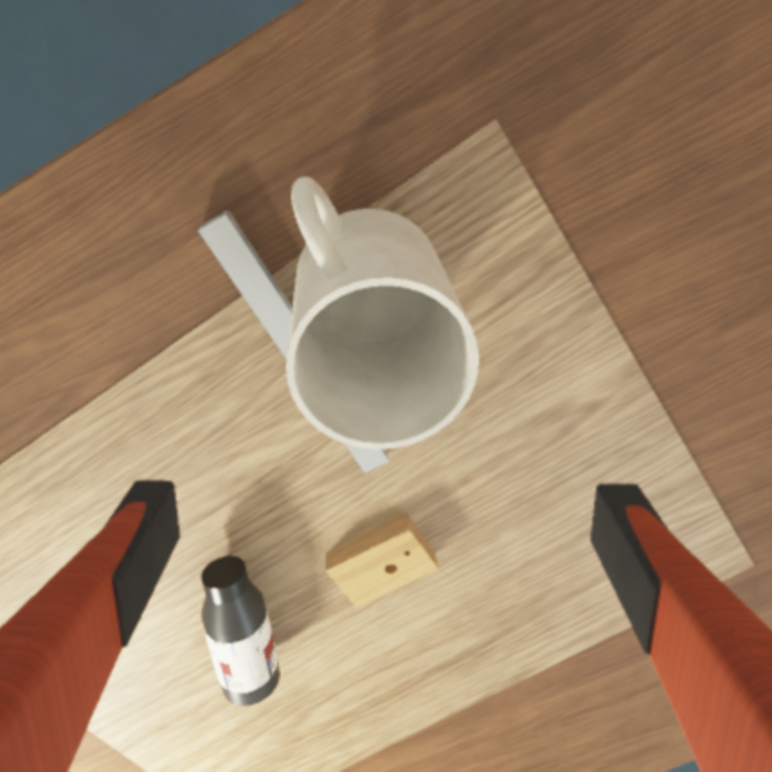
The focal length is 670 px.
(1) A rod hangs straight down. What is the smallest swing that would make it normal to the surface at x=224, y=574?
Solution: ~90°
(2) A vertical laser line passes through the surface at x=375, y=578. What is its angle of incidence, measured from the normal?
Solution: ~1°
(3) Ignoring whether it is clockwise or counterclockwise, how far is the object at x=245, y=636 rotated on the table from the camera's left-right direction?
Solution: ~85°
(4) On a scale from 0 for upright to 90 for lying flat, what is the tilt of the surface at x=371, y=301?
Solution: ~90°
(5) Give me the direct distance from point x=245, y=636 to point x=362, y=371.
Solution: ~21.3 centimeters
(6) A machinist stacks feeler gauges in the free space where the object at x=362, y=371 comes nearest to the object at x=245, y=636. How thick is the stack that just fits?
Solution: ~17.1 centimeters
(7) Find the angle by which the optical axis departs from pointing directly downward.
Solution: ~30°
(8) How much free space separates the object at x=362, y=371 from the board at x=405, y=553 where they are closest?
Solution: ~13.2 centimeters
